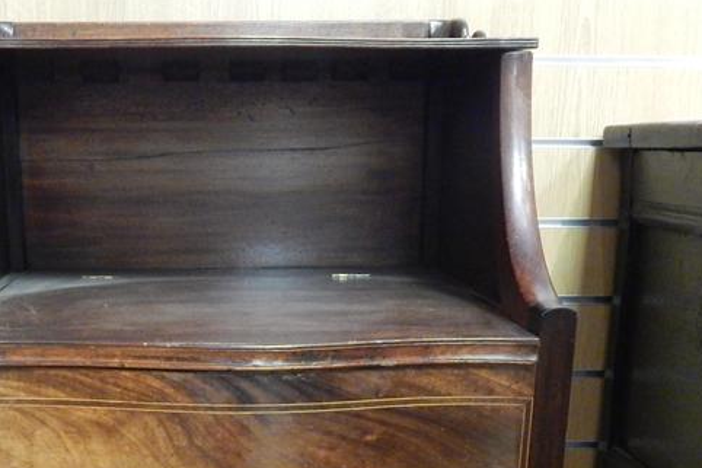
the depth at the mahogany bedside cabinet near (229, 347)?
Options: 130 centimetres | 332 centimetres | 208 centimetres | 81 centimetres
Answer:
130 centimetres
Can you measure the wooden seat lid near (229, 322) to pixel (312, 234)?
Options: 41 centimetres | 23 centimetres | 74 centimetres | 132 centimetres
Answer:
41 centimetres
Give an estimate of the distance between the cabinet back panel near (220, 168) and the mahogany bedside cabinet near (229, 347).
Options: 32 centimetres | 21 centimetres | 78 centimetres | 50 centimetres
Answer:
50 centimetres
